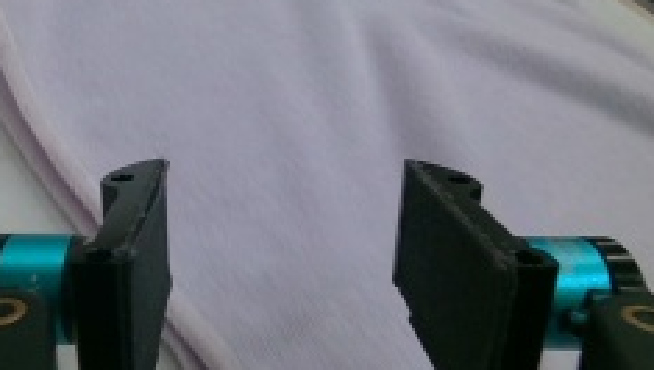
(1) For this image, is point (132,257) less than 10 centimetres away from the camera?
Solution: Yep.
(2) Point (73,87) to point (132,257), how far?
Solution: 11.8 centimetres.
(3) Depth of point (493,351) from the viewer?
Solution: 7.6 centimetres.
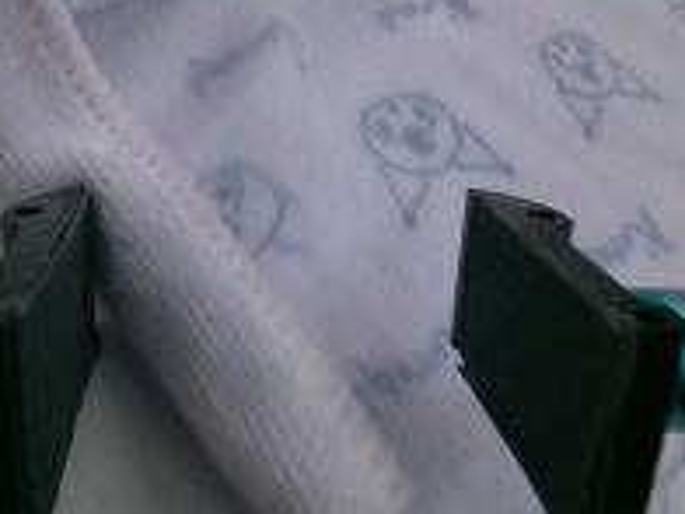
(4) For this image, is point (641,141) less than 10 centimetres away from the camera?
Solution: Nope.
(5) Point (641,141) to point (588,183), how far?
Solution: 2.7 centimetres.
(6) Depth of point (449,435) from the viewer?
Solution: 10.3 centimetres.
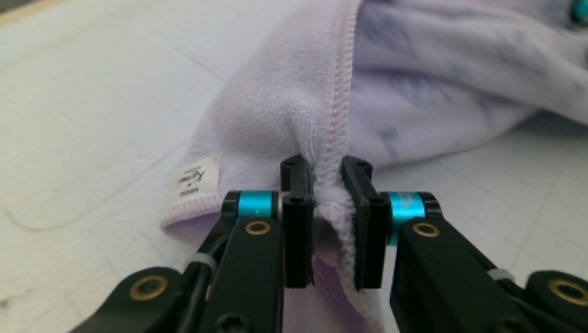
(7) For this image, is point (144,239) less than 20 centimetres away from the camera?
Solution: Yep.
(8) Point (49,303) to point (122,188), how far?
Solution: 6.1 centimetres.
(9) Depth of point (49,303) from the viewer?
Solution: 13.3 centimetres.
